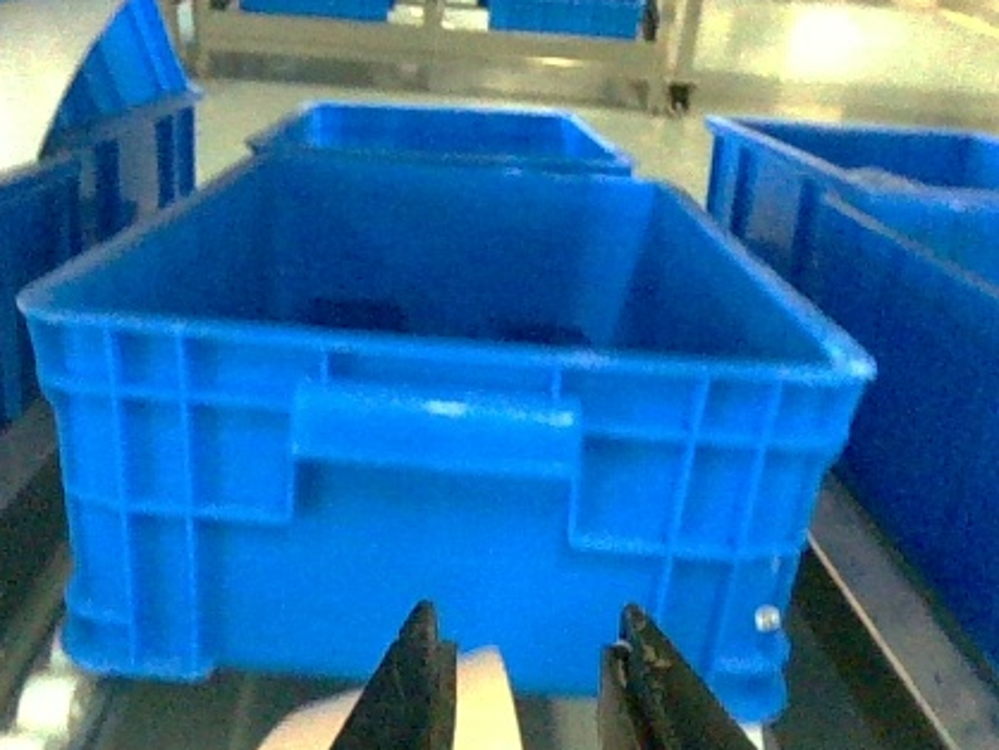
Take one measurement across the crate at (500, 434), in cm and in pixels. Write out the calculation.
Real size ≈ 29.1 cm
Edge pixels: (53, 403), (833, 458)
Apparent size = √((833 − 53)² + (458 − 403)²) = 782 px
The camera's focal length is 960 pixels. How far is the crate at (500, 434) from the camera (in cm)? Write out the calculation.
Distance from the camera = focal length × real size ÷ apparent size = 960 × 29.1 ÷ 782 = 35.7 cm
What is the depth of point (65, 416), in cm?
36.0
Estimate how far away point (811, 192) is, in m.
0.777
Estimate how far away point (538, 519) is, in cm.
36.7
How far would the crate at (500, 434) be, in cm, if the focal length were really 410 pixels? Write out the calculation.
Distance from the camera = focal length × real size ÷ apparent size = 410 × 29.1 ÷ 782 = 15.3 cm
